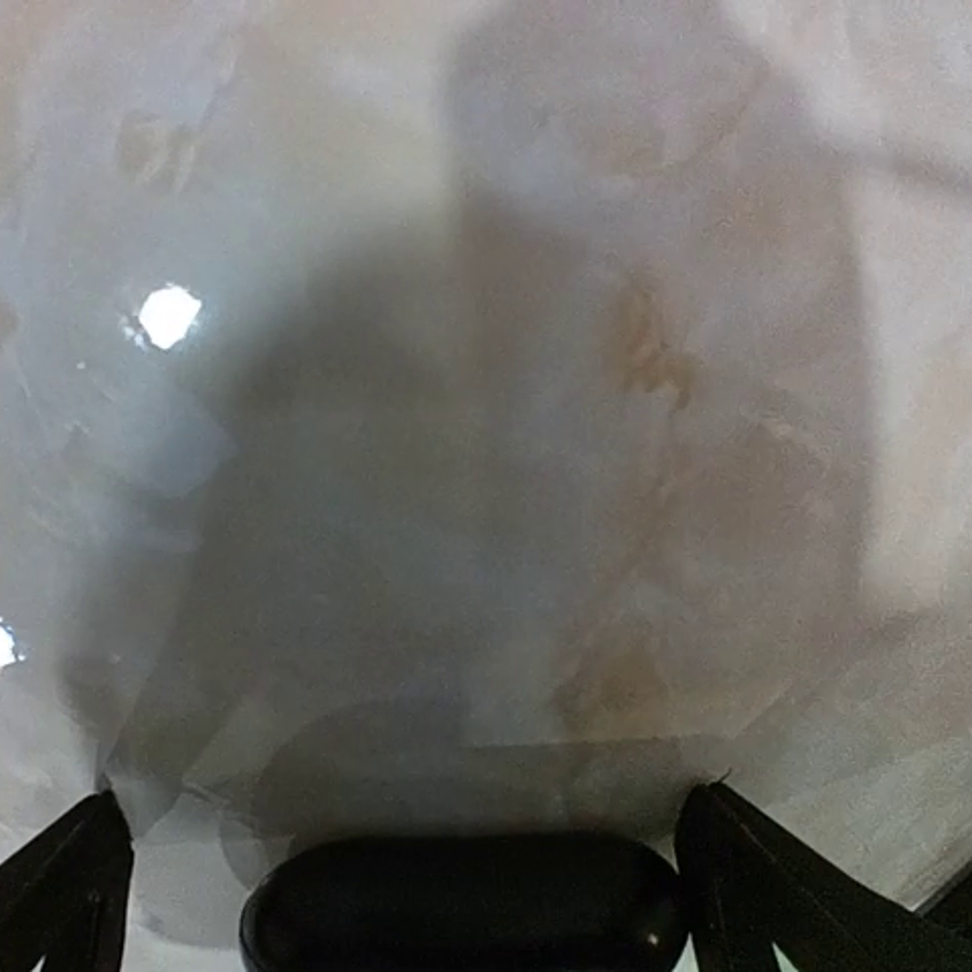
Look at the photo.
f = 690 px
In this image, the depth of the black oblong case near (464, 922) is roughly eight centimetres.
